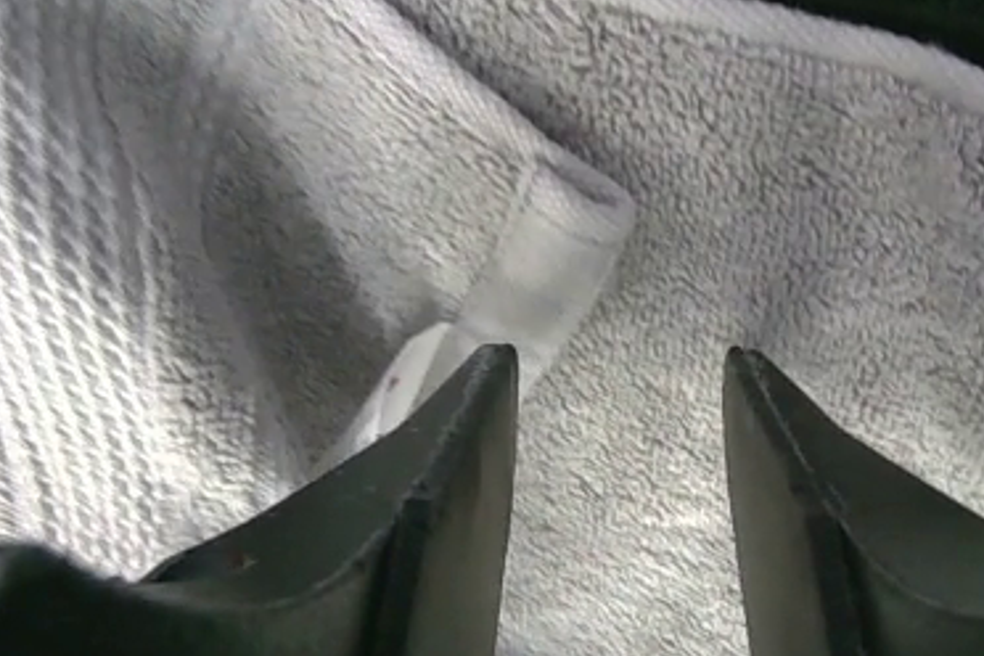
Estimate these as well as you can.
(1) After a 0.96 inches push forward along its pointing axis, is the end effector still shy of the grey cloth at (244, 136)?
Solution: yes
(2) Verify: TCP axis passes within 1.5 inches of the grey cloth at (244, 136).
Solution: no
